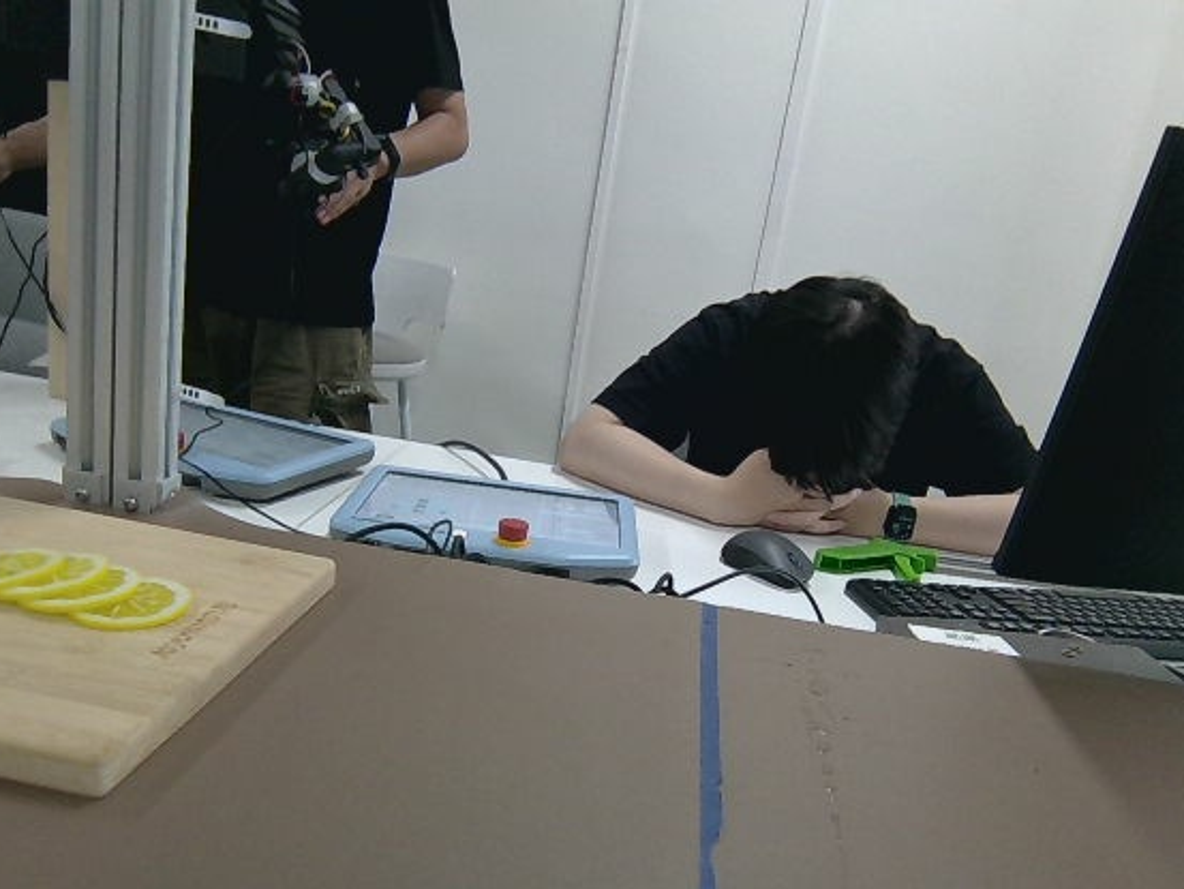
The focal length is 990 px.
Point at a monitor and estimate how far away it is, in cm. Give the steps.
Position in the image: (1165, 483)
Edges: (1146, 590), (1179, 129)
Apparent span = √((1179 − 1146)² + (590 − 129)²) = 462 px
Physical span ≈ 33.2 cm
Depth = focal length × physical span / apparent span = 990 × 33.2 / 462 = 71.1 cm
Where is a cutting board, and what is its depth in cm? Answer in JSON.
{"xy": [48, 701], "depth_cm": 40.5}
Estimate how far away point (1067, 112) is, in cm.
230.9
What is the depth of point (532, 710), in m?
0.50
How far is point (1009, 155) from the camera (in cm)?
234.3
